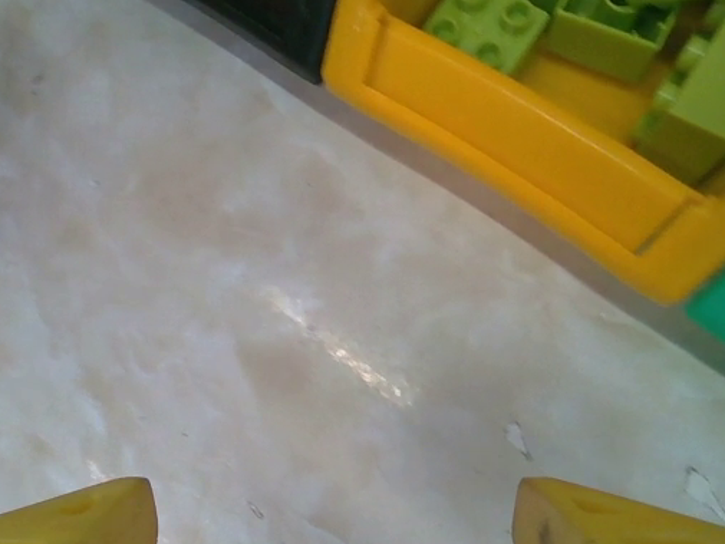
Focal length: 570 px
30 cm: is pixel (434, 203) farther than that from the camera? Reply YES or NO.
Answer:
NO
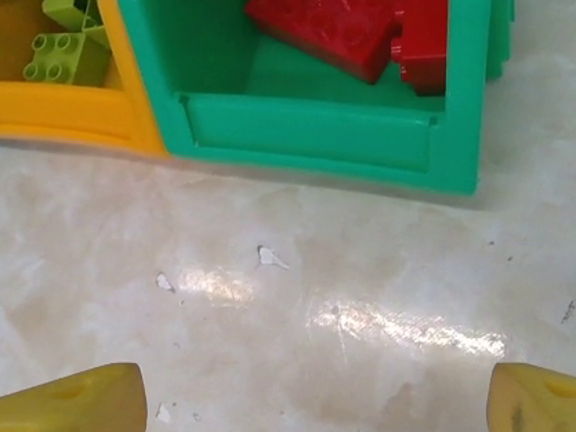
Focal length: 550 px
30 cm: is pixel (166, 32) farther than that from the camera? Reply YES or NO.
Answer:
NO
